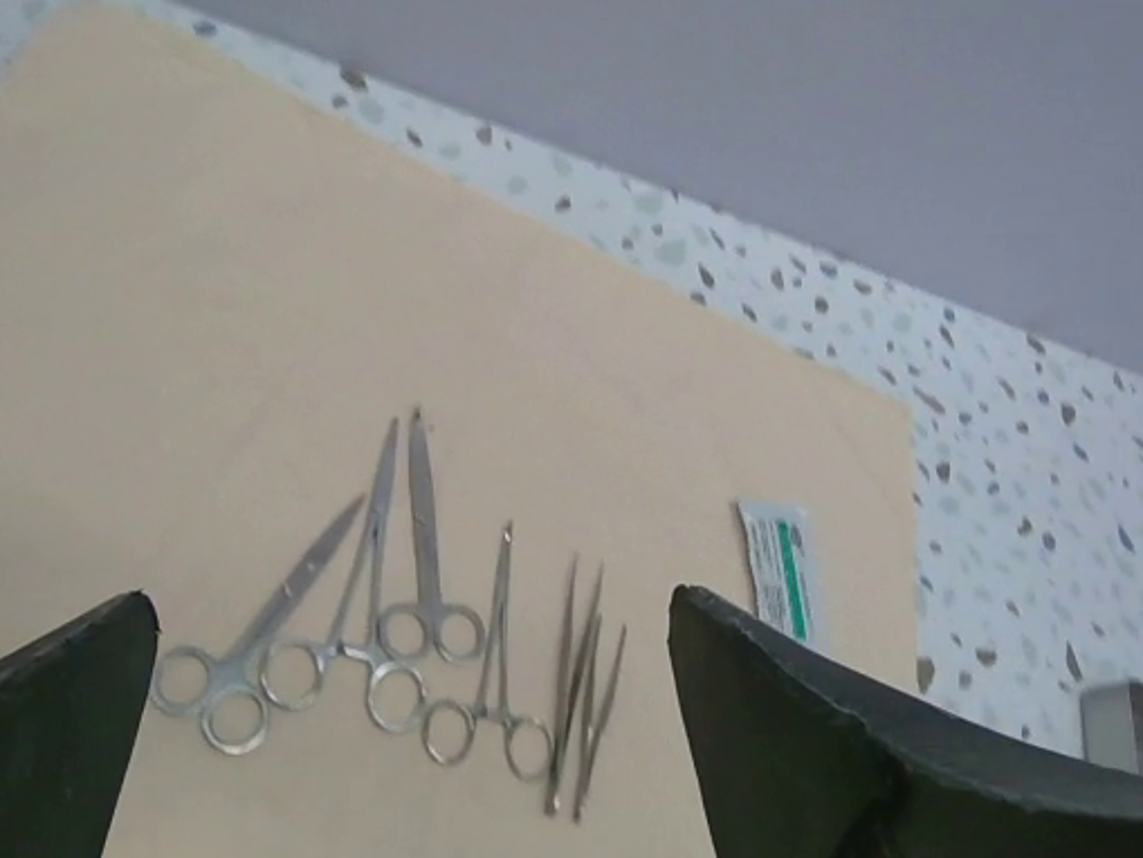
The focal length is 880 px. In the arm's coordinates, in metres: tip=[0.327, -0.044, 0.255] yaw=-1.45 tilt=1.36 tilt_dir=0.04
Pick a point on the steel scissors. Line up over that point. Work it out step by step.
Steel scissors: at (230, 672)
Going straight down, the gripper lands at: (225, 795)
Offset right in the picture ~ -0.004 m
Offset up in the picture ~ 0.049 m
Picture right, in the arm's axes = (cos(yaw), sin(yaw)) = (cos(-1.45), sin(-1.45)) = (0.121, -0.993)
Picture up, in the arm's axes = (-sin(yaw), cos(yaw)) = (0.993, 0.121)
Move = offset right * picture right + offset up * picture up = -0.004 * (0.121, -0.993) + 0.049 * (0.993, 0.121) = (0.048, 0.010) m
New position = tip + move = (0.327, -0.044) + (0.048, 0.010) = (0.375, -0.034) m
Distance to move = sqrt(0.048**2 + 0.010**2) = 0.049 m
Lined up before moving (within 0.02 m)? 0.049 >= 0.02, so no
